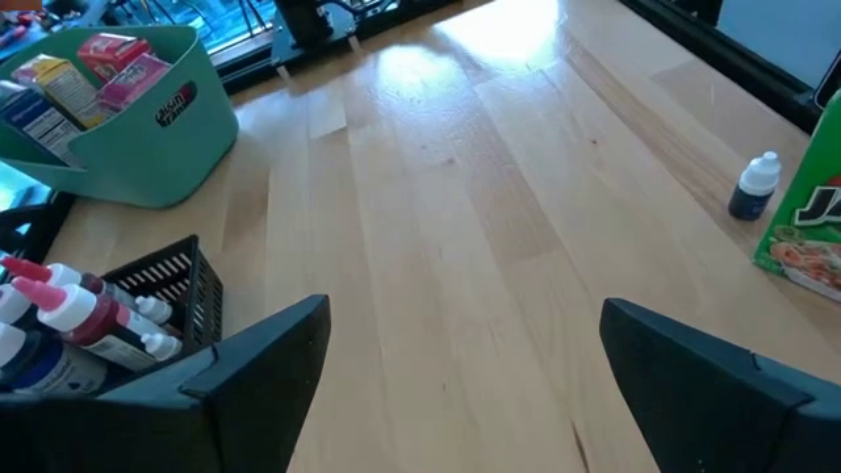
the depth at the teal bin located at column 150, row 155?
around 41.8 cm
For the next grasp on the teal bin, shift left or shift right?
left
